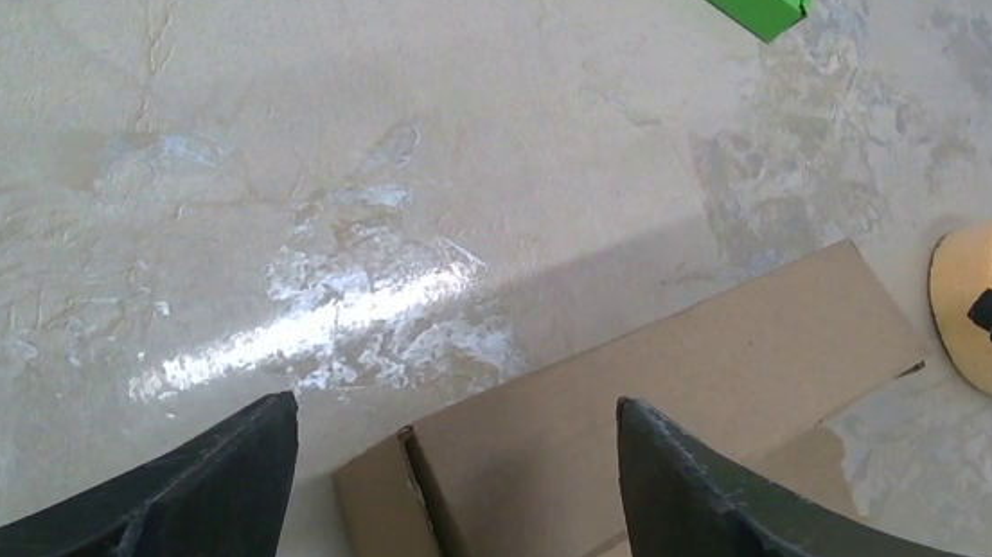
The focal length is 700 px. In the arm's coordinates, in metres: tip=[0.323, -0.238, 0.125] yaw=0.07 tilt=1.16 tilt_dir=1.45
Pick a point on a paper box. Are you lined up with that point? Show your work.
Paper box: pixel (487, 502)
Going straight down, the gripper lands at: (419, 422)
Gap right in the image ≈ 0.018 m
Gap up in the image ≈ -0.018 m
Image right, in the arm's axes = (cos(yaw), sin(yaw)) = (cos(0.07), sin(0.07)) = (0.998, 0.070)
Image up, in the arm's axes = (-sin(yaw), cos(yaw)) = (-0.070, 0.998)
Move = gap right × image right + gap up × image up = 0.018 × (0.998, 0.070) + (-0.018) × (-0.070, 0.998) = (0.019, -0.017) m
New position = tip + move = (0.323, -0.238) + (0.019, -0.017) = (0.342, -0.255) m
Distance to move = √(0.019² + (-0.017)²) = 0.025 m
Lined up (within 0.02 m)? 0.025 ≥ 0.02, so no
